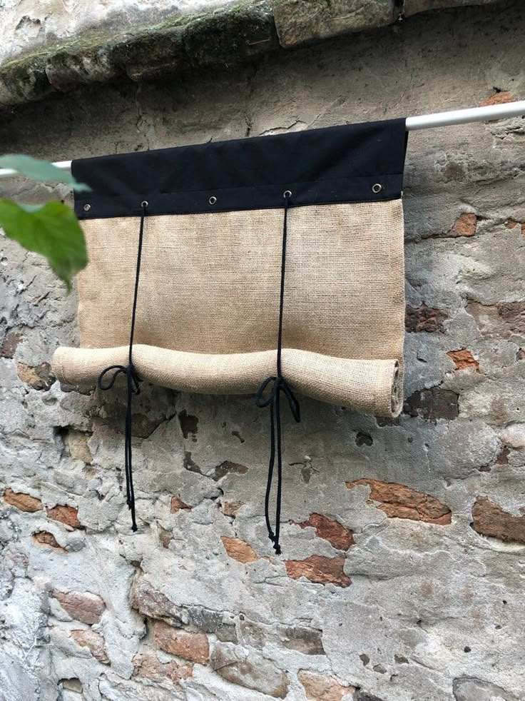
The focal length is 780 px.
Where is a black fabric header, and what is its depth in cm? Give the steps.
Position in the image: (248, 173)
Endpoints: (77, 193), (402, 156)
Apparent size = √((402 - 77)² + (193 - 156)²) = 327 px
Physical size ≈ 70.5 cm
Depth = focal length · physical size / apparent size = 780 · 70.5 / 327 = 168.2 cm
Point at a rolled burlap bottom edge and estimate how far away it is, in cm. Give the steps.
Position in the image: (247, 372)
Endpoints: (53, 358), (401, 384)
Apparent size = √((401 - 53)² + (384 - 358)²) = 349 px
Physical size ≈ 74.3 cm
Depth = focal length · physical size / apparent size = 780 · 74.3 / 349 = 166.1 cm
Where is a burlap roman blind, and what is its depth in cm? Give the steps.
Position in the image: (242, 262)
Endpoints: (79, 279), (401, 256)
Apparent size = √((401 - 79)² + (279 - 256)²) = 323 px
Physical size ≈ 69.9 cm
Depth = focal length · physical size / apparent size = 780 · 69.9 / 323 = 168.8 cm
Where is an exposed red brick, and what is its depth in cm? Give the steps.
Position in the image: (405, 502)
Endpoints: (347, 482), (451, 518)
Apparent size = √((451 - 347)² + (518 - 482)²) = 110 px
Physical size ≈ 24.3 cm
Depth = focal length · physical size / apparent size = 780 · 24.3 / 110 = 172.3 cm
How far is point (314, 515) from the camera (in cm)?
180.9
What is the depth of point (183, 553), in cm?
197.1
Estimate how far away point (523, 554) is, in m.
1.632
